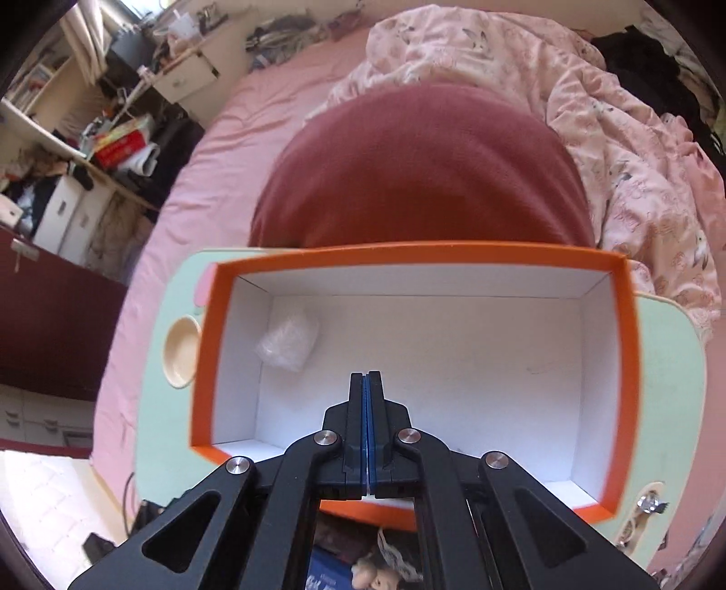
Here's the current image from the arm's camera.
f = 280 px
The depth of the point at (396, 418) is 9.3 cm.
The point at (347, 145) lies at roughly 19.2 cm from the camera.
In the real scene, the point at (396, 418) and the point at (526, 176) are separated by 17.9 cm, point to point.
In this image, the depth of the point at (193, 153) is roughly 72.3 cm.
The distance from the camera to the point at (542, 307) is 15.3 cm.
